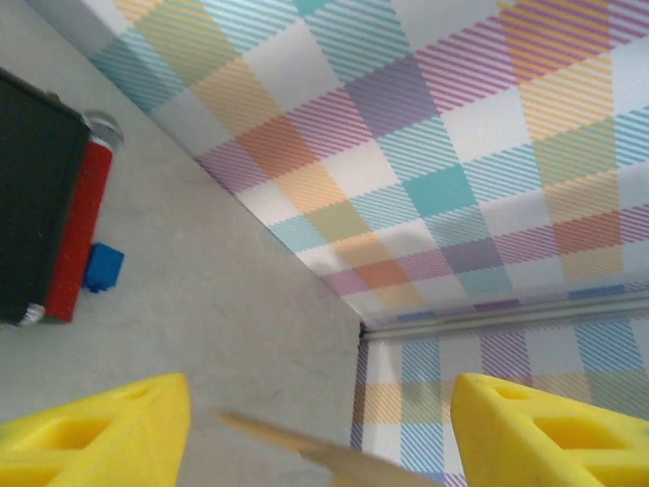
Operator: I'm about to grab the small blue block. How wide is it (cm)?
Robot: 2.9 centimetres
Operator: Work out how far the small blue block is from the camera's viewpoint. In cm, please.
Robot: 40.6 centimetres
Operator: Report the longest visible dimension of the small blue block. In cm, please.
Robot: 4.9 centimetres
